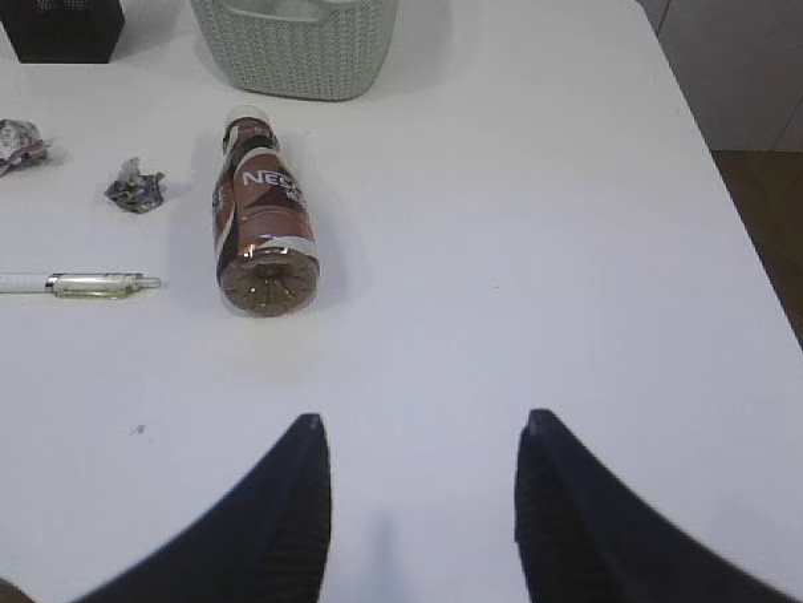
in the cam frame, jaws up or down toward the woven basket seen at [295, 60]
Up.
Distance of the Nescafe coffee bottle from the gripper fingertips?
10.7 inches.
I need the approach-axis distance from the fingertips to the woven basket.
16.9 inches.
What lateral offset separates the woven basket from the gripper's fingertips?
Left by 3.4 inches.
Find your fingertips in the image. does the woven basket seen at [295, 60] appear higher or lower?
Higher.
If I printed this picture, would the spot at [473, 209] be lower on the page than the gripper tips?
No.
